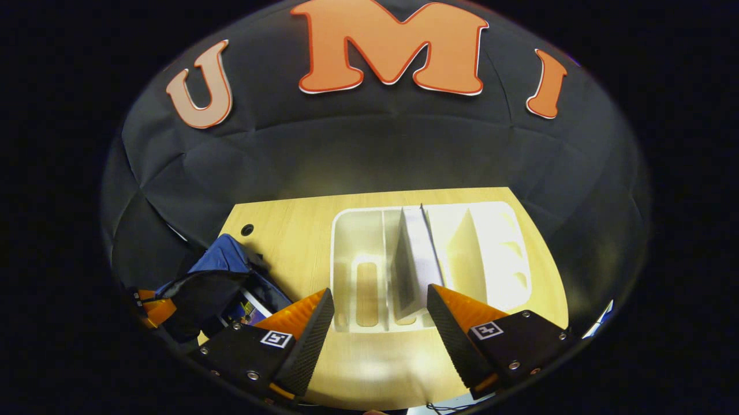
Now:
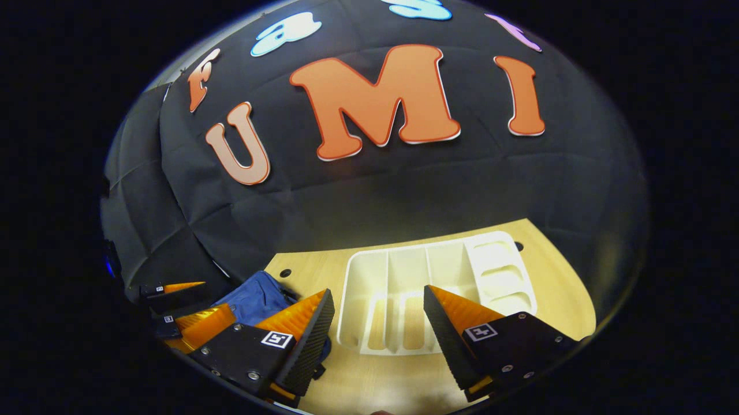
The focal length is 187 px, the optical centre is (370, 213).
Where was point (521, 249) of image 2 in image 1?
hidden
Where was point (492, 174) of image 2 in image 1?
[494, 140]
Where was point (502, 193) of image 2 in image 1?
[495, 160]
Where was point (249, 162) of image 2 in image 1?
[207, 102]
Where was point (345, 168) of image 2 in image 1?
[332, 105]
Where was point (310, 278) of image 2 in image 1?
[276, 234]
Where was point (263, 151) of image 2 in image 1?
[227, 86]
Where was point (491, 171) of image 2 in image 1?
[494, 137]
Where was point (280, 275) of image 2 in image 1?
[242, 233]
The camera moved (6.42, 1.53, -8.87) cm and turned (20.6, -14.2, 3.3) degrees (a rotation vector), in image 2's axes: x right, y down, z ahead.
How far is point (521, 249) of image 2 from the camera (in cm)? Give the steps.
In image 1: hidden, so can't triangulate
Depth ≈ 44.4 cm
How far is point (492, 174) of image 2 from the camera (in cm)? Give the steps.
In image 1: (494, 140)
Lens distortion: too large to triangulate
Depth ≈ 43.5 cm
